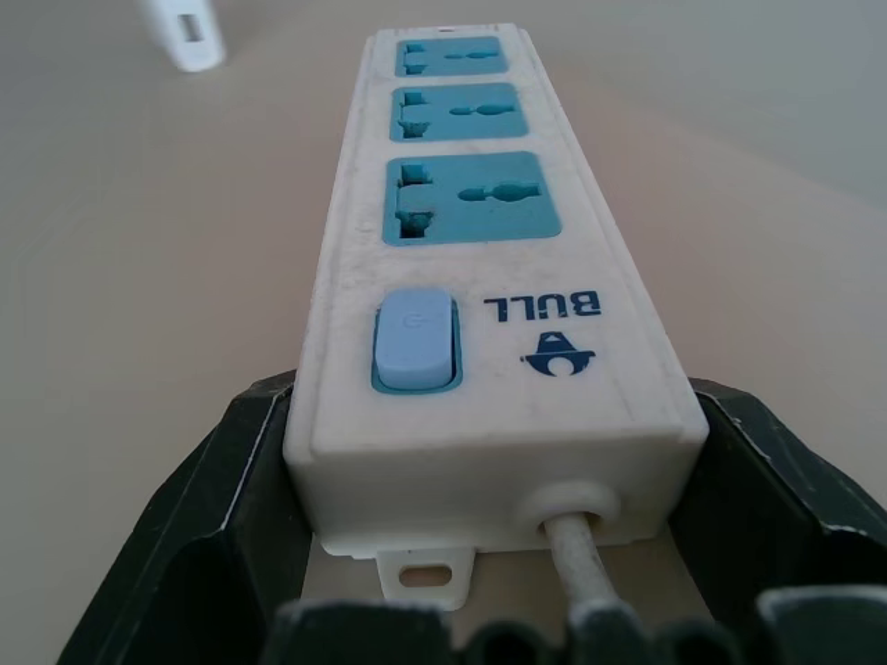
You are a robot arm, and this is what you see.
[request] If the camera's axes are x right, y down, z forward, what are the coordinates of the power strip relative to the camera, in m?
[reply] (0.008, 0.007, 0.072)
[request] quick one: x, y, z of the small blue button from the camera in m? axes x right, y down, z forward.
[reply] (-0.003, 0.000, 0.073)
